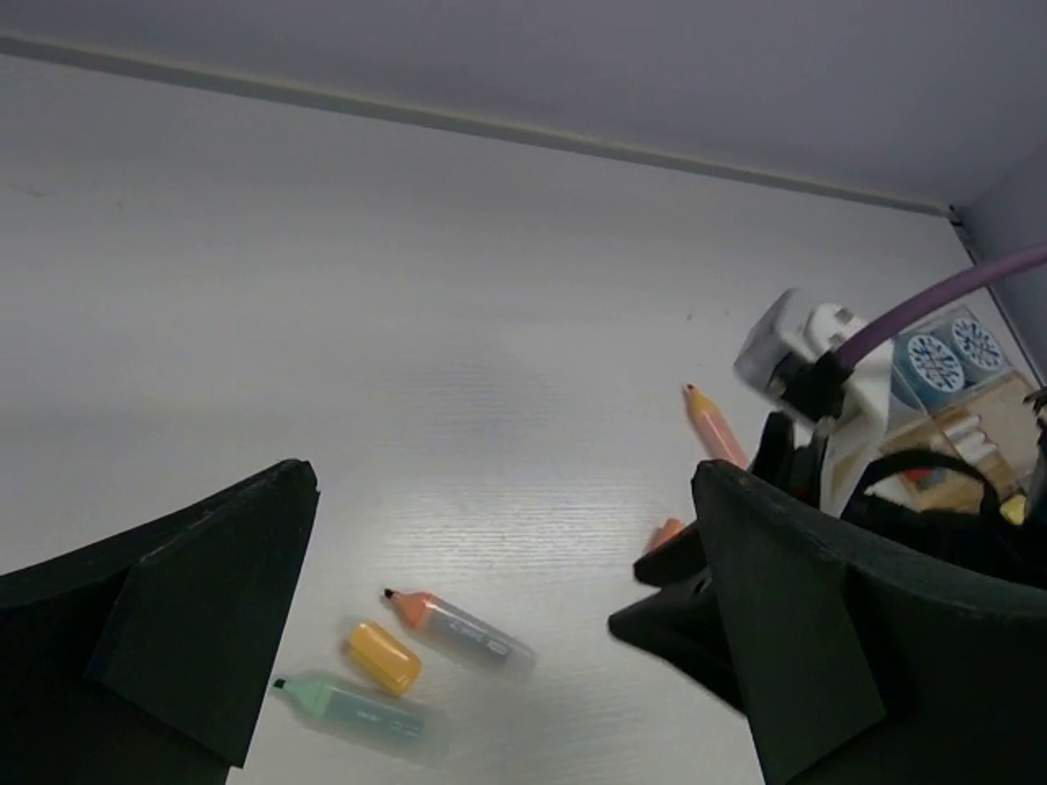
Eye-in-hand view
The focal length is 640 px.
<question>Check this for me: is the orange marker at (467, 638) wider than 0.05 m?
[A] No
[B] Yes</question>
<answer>[A]</answer>
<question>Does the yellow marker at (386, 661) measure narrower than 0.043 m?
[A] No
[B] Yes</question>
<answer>[B]</answer>
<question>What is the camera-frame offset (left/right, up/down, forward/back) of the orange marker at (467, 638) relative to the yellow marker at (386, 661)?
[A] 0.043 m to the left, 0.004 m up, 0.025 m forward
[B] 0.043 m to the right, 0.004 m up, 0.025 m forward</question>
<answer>[B]</answer>
